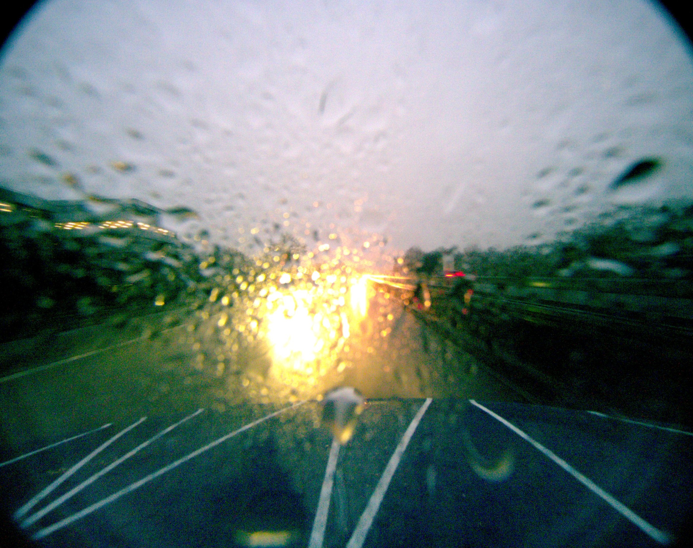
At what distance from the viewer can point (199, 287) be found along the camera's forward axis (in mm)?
45246

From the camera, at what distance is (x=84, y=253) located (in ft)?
90.1

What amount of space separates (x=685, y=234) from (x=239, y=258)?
273 ft

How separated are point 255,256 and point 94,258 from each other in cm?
4439

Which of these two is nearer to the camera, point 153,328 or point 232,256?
point 153,328

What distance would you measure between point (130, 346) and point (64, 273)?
28.3 m

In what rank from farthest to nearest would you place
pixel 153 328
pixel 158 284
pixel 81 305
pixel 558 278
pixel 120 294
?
pixel 158 284, pixel 120 294, pixel 558 278, pixel 81 305, pixel 153 328

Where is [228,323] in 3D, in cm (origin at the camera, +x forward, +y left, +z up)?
(882, 433, -170)

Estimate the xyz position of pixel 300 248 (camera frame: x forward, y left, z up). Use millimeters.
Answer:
(45731, 8807, 5353)

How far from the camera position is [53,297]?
72.1 feet

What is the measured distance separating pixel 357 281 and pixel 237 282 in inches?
1430

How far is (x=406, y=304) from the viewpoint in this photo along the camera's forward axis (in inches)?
481

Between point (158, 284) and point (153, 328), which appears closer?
point (153, 328)

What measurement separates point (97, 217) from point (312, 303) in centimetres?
6451

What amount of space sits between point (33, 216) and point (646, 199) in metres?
92.8

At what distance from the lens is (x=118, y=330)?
8.31m

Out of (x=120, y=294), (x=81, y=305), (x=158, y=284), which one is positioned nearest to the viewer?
(x=81, y=305)

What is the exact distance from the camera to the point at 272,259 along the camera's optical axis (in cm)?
4089

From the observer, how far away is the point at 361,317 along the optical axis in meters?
9.38

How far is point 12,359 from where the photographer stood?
5.46m

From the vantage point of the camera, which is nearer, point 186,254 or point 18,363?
point 18,363

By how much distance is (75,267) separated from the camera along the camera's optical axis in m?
27.7

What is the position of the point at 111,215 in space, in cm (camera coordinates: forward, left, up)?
(5162, 5009, 1288)
